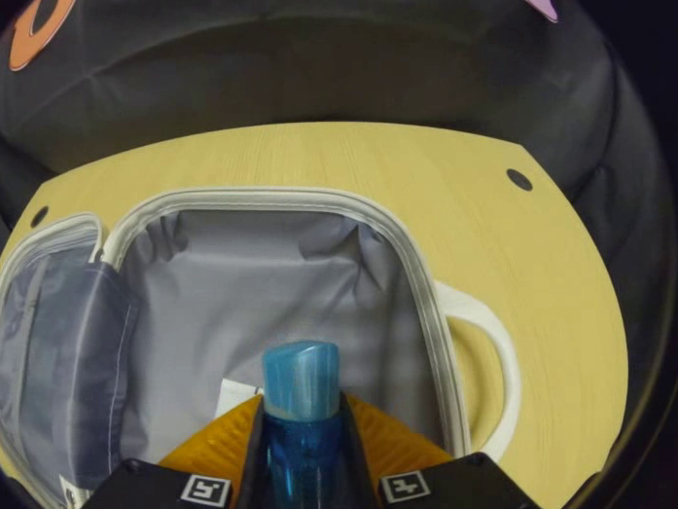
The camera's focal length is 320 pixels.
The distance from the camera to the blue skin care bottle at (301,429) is 11.0 centimetres.
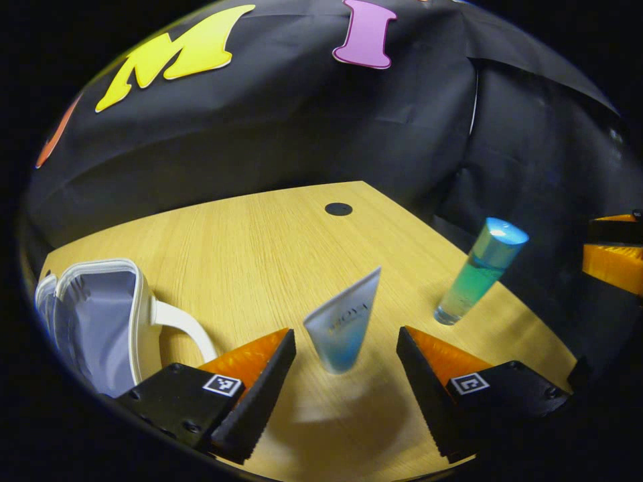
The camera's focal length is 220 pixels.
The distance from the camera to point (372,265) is 28.1 centimetres.
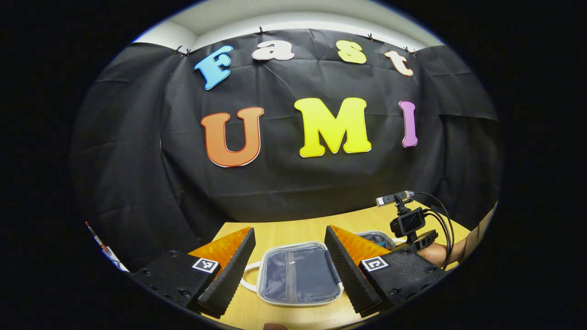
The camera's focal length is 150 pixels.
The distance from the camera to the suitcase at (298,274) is 28.7 centimetres.
